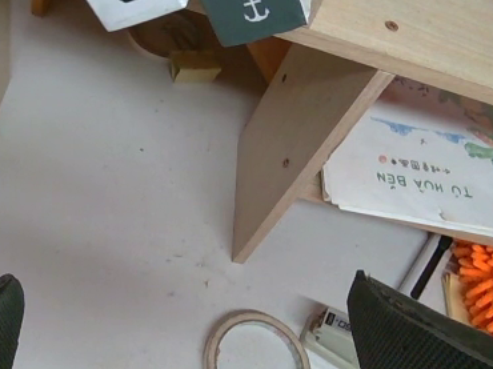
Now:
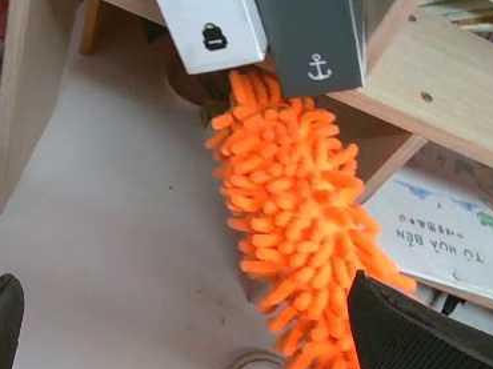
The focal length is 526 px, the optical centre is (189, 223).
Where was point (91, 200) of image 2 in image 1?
[57, 172]
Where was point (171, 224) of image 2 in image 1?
[144, 188]
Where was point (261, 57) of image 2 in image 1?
[184, 4]
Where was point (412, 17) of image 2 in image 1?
out of view
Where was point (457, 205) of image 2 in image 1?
[443, 139]
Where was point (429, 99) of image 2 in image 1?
[394, 27]
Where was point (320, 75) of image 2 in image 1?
[257, 16]
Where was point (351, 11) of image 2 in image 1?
out of view
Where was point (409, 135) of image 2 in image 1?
[375, 71]
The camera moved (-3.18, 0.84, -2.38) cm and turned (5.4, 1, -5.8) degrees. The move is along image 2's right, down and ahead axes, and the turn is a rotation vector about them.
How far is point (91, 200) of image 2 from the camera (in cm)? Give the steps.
In image 1: (57, 172)
Lens distortion: small
Corrected for the turn = (57, 172) rotated by (-5.4, -1, 5.8) degrees = (51, 208)
Shift in x = 51 - 91 = -40 px
Pixels from centre = 51 - 189 = -138 px
Depth = (focal length * move right - pixels from centre * move ahead) / shift = (526 * (-3.18) - (-138) * (-2.38)) / (-40) = (-1672.68 - 328.44) / (-40) = -2001.12 / (-40) = 50.0 cm
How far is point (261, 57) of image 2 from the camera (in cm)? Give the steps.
In image 1: (184, 4)
Lens distortion: small
Corrected for the turn = (184, 4) rotated by (-5.4, -1, 5.8) degrees = (194, 60)
Shift in x = 194 - 261 = -67 px
Pixels from centre = 194 - 189 = 5 px
Depth = (focal length * move right - pixels from centre * move ahead) / shift = (526 * (-3.18) - 5 * (-2.38)) / (-67) = (-1672.68 - (-11.9)) / (-67) = -1660.78 / (-67) = 24.8 cm
